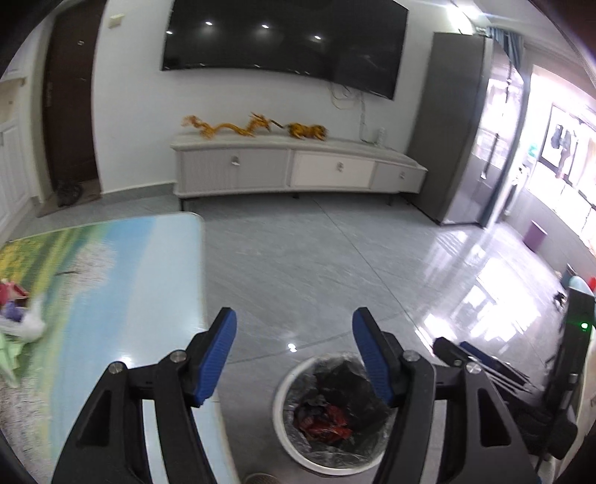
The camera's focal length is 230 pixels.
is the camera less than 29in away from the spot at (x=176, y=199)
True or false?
False

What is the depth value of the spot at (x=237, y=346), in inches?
The depth is 25.8in.

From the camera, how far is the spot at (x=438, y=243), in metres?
The spot at (x=438, y=243) sits about 1.390m away.

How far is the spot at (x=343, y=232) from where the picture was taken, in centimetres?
Looks like 127.0cm.

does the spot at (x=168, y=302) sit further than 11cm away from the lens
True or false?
True

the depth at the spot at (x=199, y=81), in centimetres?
Roughly 94.0cm from the viewpoint.

